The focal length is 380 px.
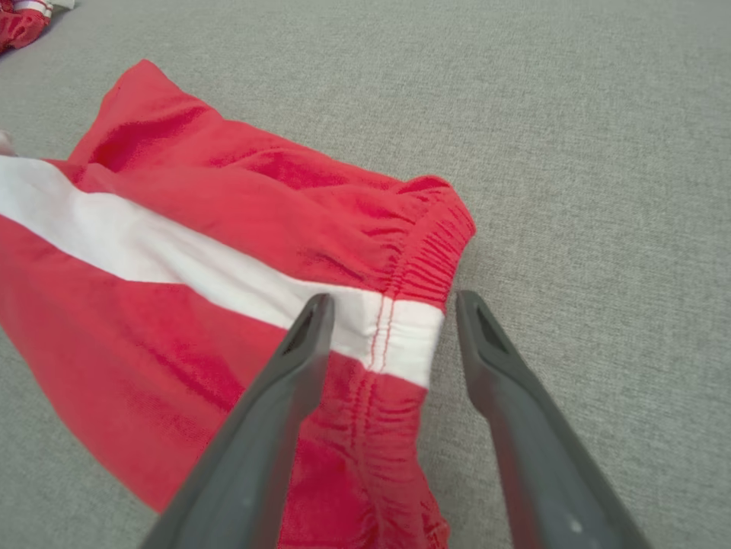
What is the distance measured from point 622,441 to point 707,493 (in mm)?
30

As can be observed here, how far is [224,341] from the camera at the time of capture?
0.139 metres

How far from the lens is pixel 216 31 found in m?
0.313

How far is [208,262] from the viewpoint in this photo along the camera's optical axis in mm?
146

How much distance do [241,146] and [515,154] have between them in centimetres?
14.4

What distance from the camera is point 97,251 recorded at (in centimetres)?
16.7

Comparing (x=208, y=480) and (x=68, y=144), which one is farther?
(x=68, y=144)

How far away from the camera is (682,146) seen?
177 millimetres

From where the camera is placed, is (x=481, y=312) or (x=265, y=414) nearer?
(x=265, y=414)

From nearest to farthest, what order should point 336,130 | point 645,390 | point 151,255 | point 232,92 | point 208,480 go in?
point 208,480 < point 645,390 < point 151,255 < point 336,130 < point 232,92

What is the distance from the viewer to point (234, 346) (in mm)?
136

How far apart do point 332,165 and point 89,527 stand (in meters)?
0.192

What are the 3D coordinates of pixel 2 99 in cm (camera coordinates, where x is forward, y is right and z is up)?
(33.1, -32.5, 15.7)

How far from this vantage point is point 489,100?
213 millimetres

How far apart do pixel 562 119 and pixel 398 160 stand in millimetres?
91

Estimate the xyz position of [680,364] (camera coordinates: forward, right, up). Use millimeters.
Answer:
(135, 119, -34)

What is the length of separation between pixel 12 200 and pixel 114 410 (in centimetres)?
11.6

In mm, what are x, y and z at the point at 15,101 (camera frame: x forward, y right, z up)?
(324, -305, 151)

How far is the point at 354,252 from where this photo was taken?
128 mm

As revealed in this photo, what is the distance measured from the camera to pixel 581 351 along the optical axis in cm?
14.4

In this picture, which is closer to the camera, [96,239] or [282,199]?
[282,199]

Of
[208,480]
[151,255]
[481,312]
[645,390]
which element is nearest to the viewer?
[208,480]

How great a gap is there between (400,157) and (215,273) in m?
0.115
